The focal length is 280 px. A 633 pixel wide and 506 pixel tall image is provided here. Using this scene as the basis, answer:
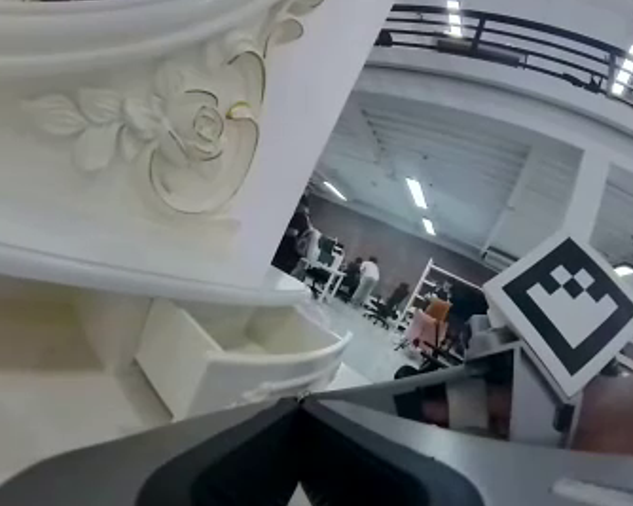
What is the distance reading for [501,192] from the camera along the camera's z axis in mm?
3362

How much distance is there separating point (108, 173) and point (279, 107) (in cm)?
22.8

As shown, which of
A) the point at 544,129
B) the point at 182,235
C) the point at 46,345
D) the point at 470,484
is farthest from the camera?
the point at 544,129

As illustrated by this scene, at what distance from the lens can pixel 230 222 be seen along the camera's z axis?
12.92 inches

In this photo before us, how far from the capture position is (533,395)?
96 millimetres

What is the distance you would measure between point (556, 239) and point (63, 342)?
316 mm

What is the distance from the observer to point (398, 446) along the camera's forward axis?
0.07 metres

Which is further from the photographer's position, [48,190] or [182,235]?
[182,235]

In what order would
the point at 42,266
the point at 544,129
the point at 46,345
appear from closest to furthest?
the point at 42,266
the point at 46,345
the point at 544,129

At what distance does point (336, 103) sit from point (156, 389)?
1.624ft

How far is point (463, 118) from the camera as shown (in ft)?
7.56

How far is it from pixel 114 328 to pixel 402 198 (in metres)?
4.62

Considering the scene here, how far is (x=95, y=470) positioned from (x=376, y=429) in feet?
0.26

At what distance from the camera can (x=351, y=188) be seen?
472.2 centimetres

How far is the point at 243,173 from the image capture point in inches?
12.20

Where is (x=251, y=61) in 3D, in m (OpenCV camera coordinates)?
(-0.063, -0.195, 0.256)

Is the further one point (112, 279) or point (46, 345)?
point (46, 345)

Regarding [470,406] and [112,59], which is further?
[112,59]

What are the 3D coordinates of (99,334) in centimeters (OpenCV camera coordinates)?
(-15.5, 5.8, 16.8)

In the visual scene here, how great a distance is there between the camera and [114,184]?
0.21m

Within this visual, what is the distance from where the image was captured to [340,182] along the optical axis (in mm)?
4685

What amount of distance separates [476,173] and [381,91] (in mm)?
1680

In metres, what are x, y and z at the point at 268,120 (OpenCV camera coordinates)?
(-0.059, -0.167, 0.339)
